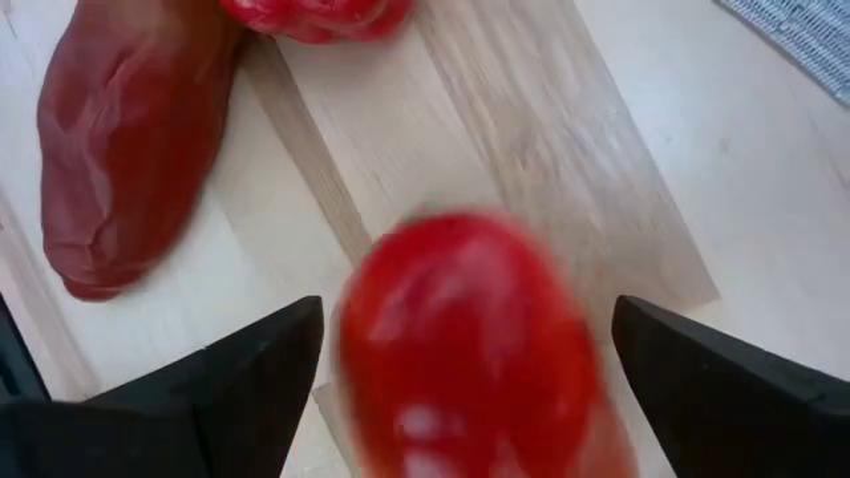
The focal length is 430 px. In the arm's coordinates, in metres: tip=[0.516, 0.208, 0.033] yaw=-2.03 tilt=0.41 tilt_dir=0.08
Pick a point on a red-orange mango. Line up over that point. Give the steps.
Red-orange mango: pixel (464, 348)
Spot straight below the gripper: (468, 314)
Gap right in the image ≈ 0.000 m
Gap up in the image ≈ -0.007 m
Image right, in the arm's axes = (cos(yaw), sin(yaw)) = (cos(-2.03), sin(-2.03)) = (-0.443, -0.896)
Image up, in the arm's axes = (-sin(yaw), cos(yaw)) = (0.896, -0.443)
Move = gap right · image right + gap up · image up = 0.000 · (-0.443, -0.896) + (-0.007) · (0.896, -0.443) = (-0.006, 0.003) m
New position = tip + move = (0.516, 0.208) + (-0.006, 0.003) = (0.510, 0.211) m
Length of the move = √((-0.006)² + 0.003²) = 0.007 m
Lined up to begin with (within 0.02 m)? 0.007 < 0.02, so yes
